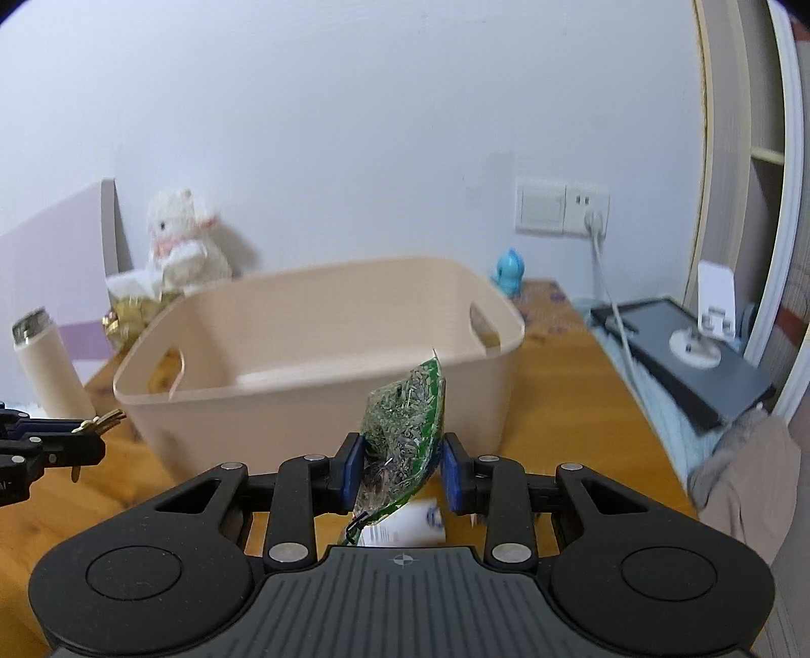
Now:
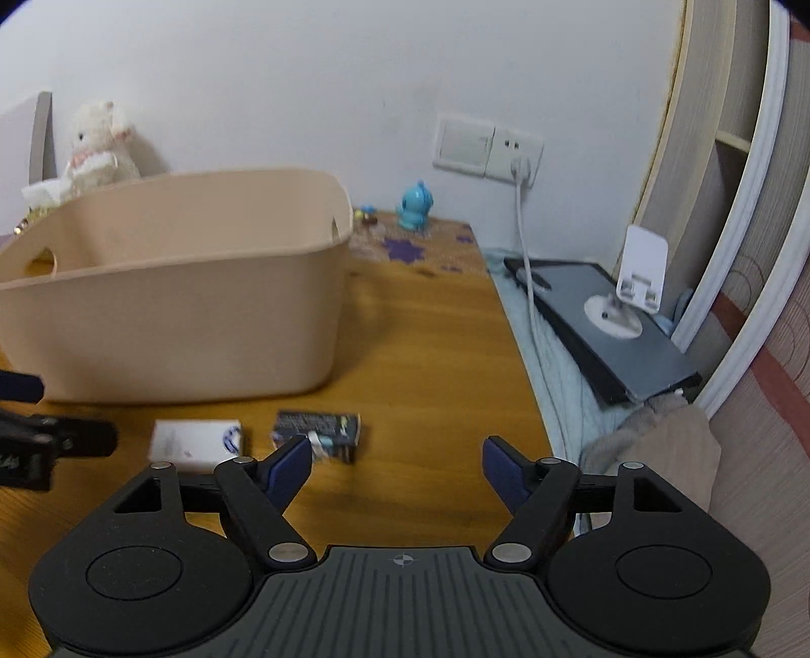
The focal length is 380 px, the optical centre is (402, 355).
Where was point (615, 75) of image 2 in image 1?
[657, 114]
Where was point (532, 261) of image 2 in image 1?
[619, 308]
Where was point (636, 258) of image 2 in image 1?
[709, 293]
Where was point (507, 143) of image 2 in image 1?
[578, 199]
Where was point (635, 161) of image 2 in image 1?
[688, 194]
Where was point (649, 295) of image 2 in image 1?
[725, 324]
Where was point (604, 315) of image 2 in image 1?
[687, 349]
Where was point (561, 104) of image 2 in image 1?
[618, 153]
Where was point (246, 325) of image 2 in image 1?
[445, 418]
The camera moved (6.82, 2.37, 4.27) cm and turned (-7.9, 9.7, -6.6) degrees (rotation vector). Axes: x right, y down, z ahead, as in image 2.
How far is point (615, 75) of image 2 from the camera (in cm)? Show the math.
Same point in image 1: (657, 114)
Lens distortion: too large to triangulate
Depth by eye ≈ 39.9 cm
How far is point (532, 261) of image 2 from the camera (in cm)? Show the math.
Same point in image 1: (619, 308)
Lens distortion: too large to triangulate
Depth by eye ≈ 57.5 cm
